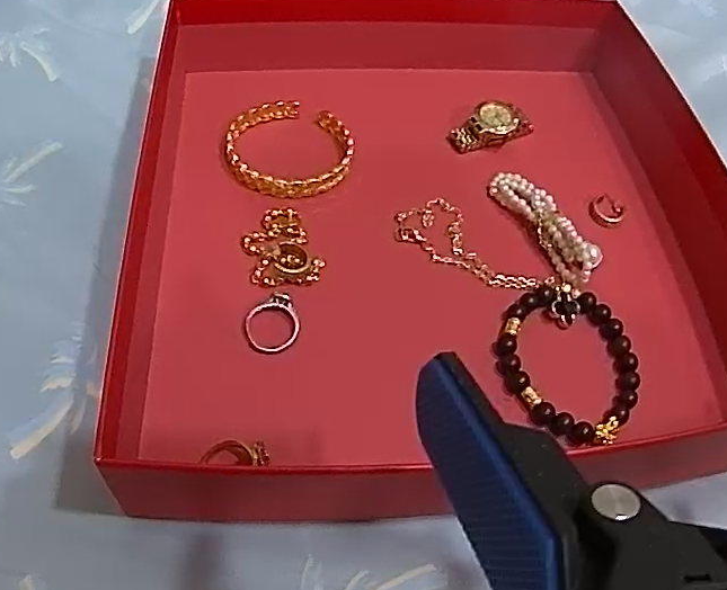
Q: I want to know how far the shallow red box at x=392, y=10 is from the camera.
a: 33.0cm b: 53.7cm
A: a
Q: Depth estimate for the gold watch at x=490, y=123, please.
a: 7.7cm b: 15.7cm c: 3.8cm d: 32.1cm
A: d
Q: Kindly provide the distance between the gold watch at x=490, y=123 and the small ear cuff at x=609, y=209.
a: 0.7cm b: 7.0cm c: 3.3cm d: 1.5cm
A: b
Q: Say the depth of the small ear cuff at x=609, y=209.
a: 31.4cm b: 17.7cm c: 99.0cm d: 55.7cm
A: a
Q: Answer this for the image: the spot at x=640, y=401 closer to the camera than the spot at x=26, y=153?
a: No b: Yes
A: b
